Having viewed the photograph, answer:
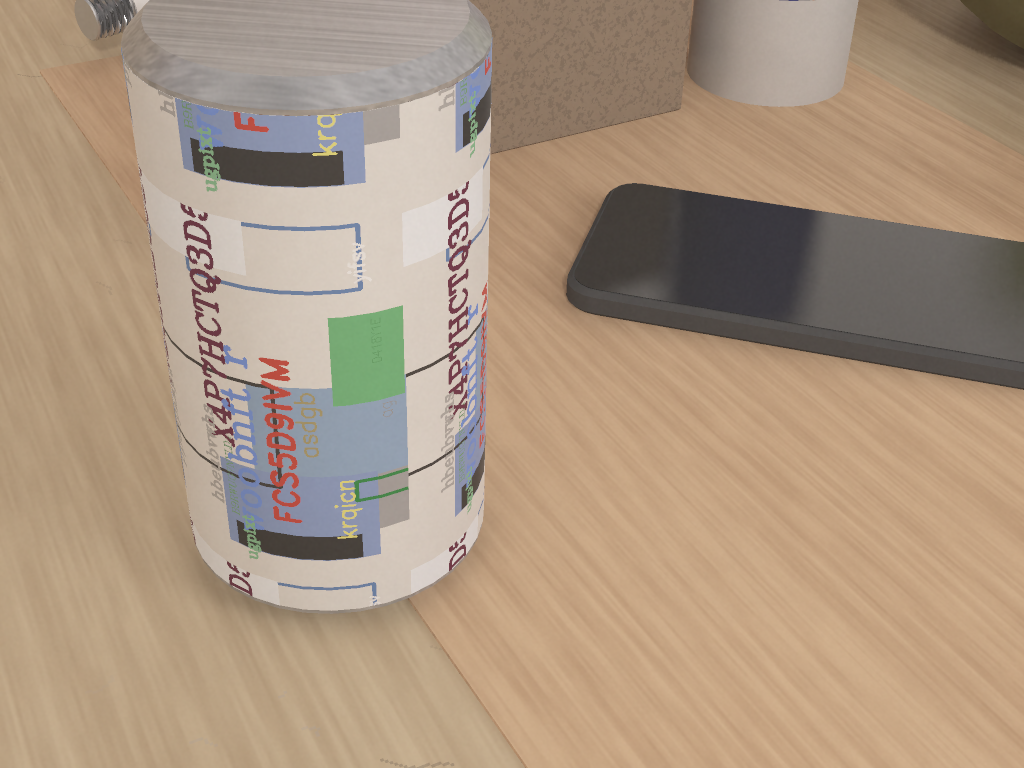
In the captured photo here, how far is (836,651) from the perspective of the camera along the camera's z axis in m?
0.291

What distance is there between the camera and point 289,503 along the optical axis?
273 mm

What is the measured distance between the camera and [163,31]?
9.39 inches

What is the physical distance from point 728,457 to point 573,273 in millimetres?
81

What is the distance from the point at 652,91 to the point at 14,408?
0.251 metres

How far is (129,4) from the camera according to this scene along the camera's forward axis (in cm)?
52.1

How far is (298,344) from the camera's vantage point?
9.87 inches

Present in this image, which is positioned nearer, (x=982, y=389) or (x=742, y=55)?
(x=982, y=389)

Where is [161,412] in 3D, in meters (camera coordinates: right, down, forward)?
(-0.089, 0.007, 0.353)

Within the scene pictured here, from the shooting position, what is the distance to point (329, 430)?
0.262 m

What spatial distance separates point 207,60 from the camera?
22.9 cm

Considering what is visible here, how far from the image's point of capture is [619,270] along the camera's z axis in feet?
1.304

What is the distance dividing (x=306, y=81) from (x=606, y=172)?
0.249m

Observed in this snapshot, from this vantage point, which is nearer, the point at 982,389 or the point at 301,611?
the point at 301,611

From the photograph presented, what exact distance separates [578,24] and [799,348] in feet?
0.487

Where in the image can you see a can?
(321,283)

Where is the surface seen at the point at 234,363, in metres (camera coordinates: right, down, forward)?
(-0.051, -0.004, 0.256)
